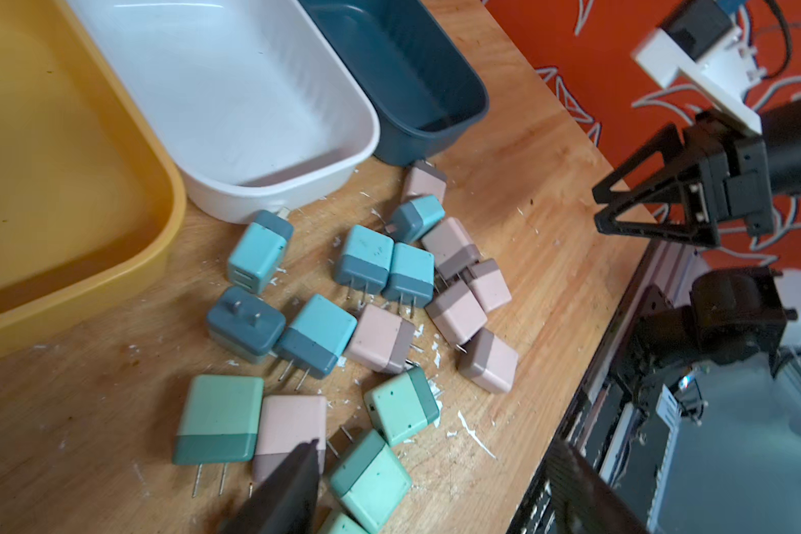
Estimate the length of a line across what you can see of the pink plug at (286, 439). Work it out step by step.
Actual span ≈ 4.1 cm
Endpoints: (256, 438), (325, 441)
Apparent span = √((325 - 256)² + (441 - 438)²) = 69 px
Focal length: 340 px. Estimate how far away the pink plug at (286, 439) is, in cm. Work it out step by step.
Distance = focal length · actual span / apparent span = 340 · 4.1 / 69 = 20.2 cm
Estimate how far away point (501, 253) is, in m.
0.408
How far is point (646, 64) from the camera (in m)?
0.244
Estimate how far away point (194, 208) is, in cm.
26.5
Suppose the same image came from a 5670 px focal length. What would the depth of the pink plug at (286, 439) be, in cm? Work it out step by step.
Distance = focal length · actual span / apparent span = 5670 · 4.1 / 69 = 336.9 cm
